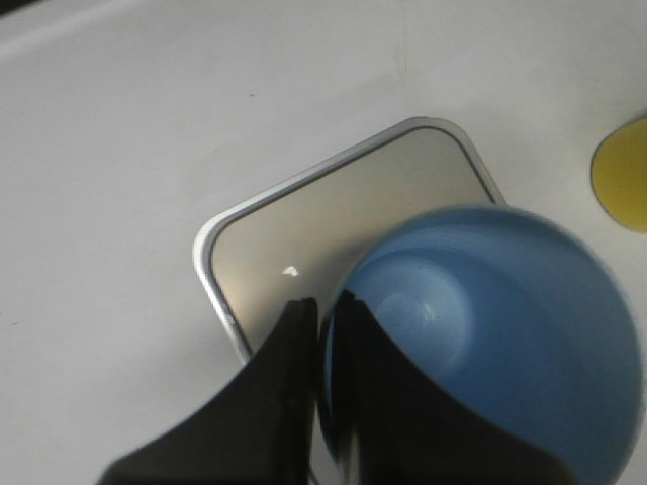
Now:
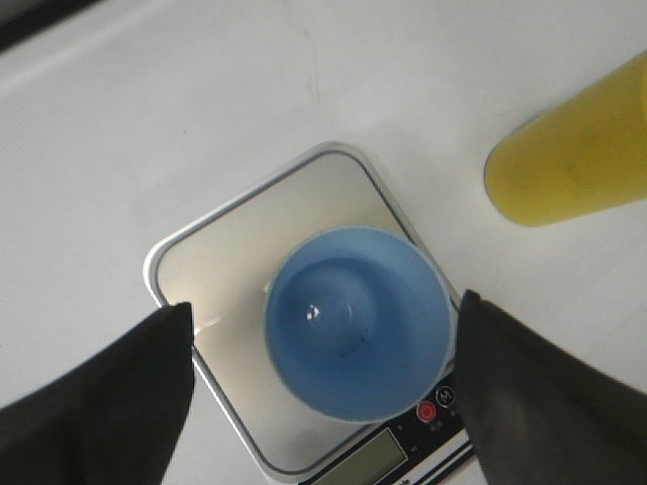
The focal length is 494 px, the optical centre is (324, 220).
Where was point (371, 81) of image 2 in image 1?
[465, 50]
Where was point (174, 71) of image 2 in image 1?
[242, 22]
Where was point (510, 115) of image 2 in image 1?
[622, 102]
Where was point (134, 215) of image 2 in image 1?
[187, 184]
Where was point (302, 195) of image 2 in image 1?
[390, 173]
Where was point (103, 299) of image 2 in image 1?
[145, 278]
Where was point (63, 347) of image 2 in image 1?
[95, 330]
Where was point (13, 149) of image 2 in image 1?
[55, 97]
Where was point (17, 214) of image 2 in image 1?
[54, 173]
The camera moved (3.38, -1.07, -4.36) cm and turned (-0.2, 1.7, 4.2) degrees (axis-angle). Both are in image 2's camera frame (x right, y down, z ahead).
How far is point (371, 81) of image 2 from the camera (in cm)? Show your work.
In image 1: (465, 50)
Lens distortion: small
Corrected for the turn = (465, 50) rotated by (0.2, -1.7, -4.2) degrees = (437, 40)
Parallax in x = 437 - 371 = 66 px
Pixels from centre = 437 - 324 = 113 px
Depth = (focal length · move right - pixels from centre · move ahead) / parallax = (494 · 3.38 - 113 · (-4.36)) / 66 = (1669.72 - (-492.68)) / 66 = 2162.4 / 66 = 32.8 cm
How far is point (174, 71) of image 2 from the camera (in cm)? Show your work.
In image 1: (242, 22)
Lens distortion: small
Corrected for the turn = (242, 22) rotated by (0.2, -1.7, -4.2) degrees = (212, 26)
Parallax in y = 26 - 71 = -45 px
Pixels from centre = 26 - 220 = -194 px
Depth = (focal length · move down - pixels from centre · move ahead) / parallax = (494 · (-1.07) - (-194) · (-4.36)) / (-45) = (-528.58 - 845.84) / (-45) = -1374.42 / (-45) = 30.5 cm
